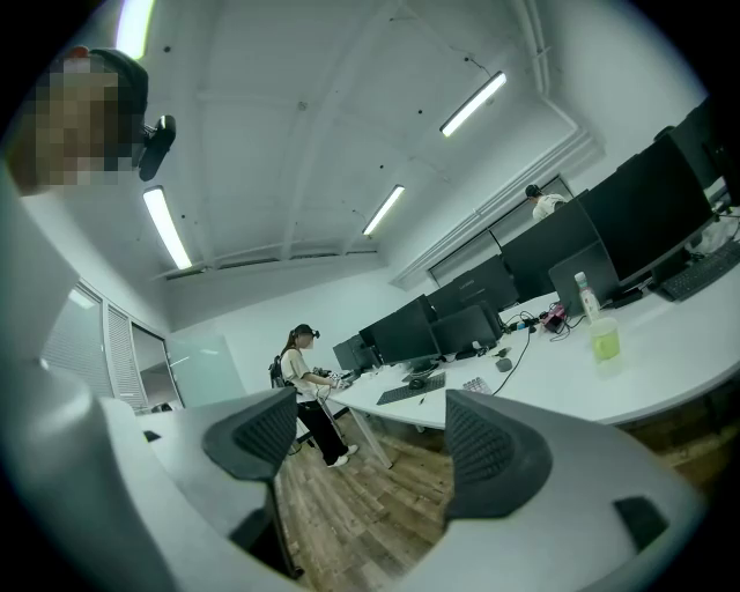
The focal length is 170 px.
I want to know how far point (313,229) is from point (459,266). In meters, please. Use a full sentence.
The distance from point (313,229) to point (459,266) is 3.21 metres.
I want to know how far point (365,355) is from point (508,239). In meters, please. Use a full sentence.
The distance from point (365,355) to point (508,239) is 3.38 metres.
I want to know how far point (436,376) is from point (324,195). In meters, please. Use a full sentence.
The distance from point (436,376) to point (324,195) is 2.99 metres.
the depth at point (508,239)? In meters, please. Use a full sentence.
The camera sees point (508,239) at a depth of 2.76 metres.
Could you estimate how far point (459,266) is from the camera? In meters, please. Use a full sentence.
The depth of point (459,266) is 3.62 metres.
Checking: how far is point (313,229) from my camera right now? In meters, please. Use a full sentence.
Point (313,229) lies at roughly 3.20 metres from the camera.
Distance of point (436,376) from the lens? In meters, please. Use a full sentence.
The depth at point (436,376) is 0.87 metres.
Of point (353,150) and point (324,195), which lies nearer to the camera? Use a full sentence.
Of point (353,150) and point (324,195), the lower depth value goes to point (353,150).
